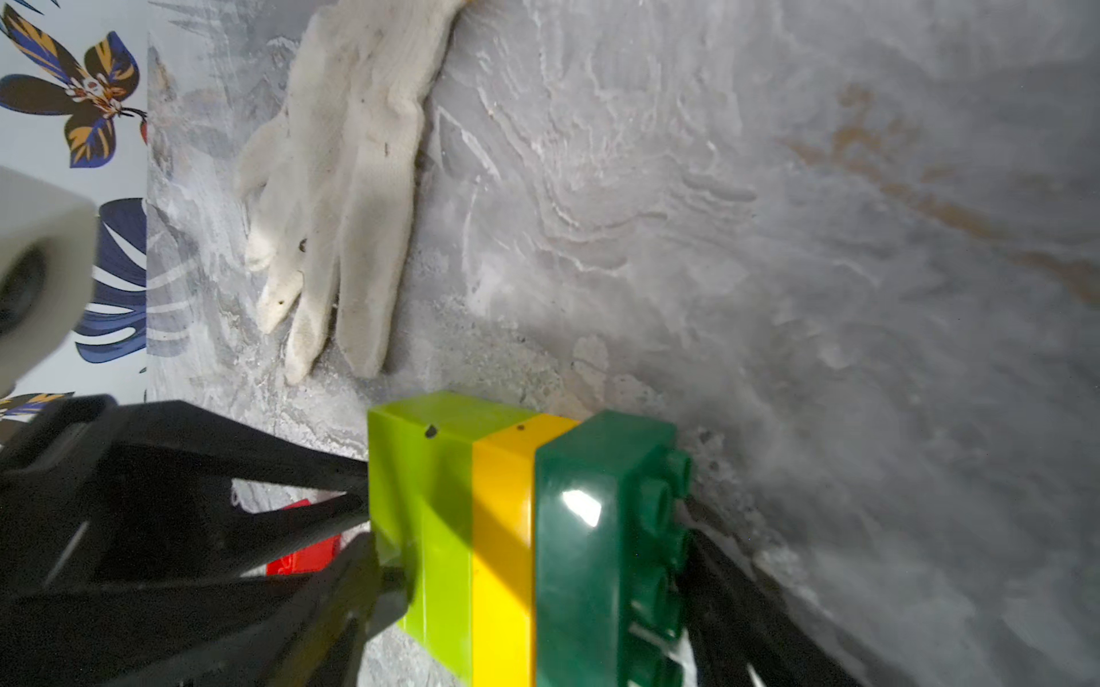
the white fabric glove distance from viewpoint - 14.8 centimetres.
